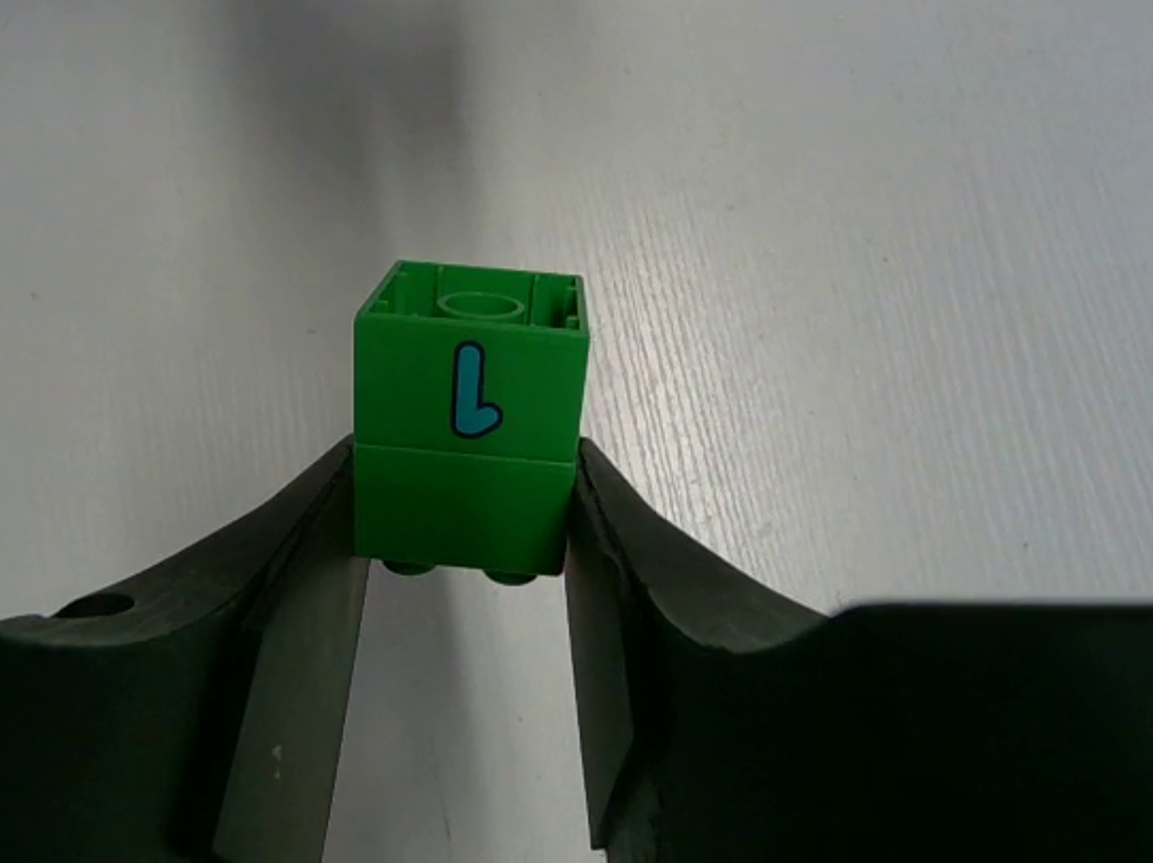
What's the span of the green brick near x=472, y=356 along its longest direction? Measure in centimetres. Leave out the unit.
4.7
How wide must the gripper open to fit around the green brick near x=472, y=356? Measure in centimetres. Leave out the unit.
3.1
